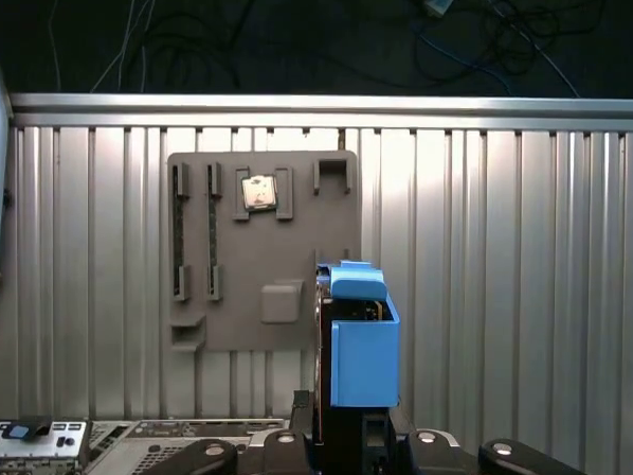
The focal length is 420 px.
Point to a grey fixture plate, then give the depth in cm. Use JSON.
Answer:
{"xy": [240, 305], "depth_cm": 46.2}

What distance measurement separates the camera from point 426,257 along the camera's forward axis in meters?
0.468

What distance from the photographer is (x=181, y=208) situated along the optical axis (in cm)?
45.7

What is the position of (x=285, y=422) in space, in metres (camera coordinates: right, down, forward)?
(-0.034, 0.203, 0.455)

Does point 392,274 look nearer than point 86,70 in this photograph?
Yes

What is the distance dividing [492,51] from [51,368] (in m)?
1.409

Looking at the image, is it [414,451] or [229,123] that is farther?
[229,123]

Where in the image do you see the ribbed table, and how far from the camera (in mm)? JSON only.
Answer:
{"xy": [516, 252], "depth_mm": 467}

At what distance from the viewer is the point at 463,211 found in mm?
471

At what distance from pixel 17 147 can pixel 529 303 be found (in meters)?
0.602

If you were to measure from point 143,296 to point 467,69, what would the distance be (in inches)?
48.58

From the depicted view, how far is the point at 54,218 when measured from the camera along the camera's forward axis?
18.57 inches

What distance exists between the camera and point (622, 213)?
467mm

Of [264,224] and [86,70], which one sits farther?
[86,70]

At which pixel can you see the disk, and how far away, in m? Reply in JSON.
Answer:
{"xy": [362, 342], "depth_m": 0.118}

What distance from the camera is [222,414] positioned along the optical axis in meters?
0.465

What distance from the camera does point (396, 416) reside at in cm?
12.5

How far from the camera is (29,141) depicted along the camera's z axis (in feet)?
1.546

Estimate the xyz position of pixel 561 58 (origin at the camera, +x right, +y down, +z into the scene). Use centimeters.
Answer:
(77.7, -56.6, 131.1)

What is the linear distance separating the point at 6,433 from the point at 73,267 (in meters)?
0.187
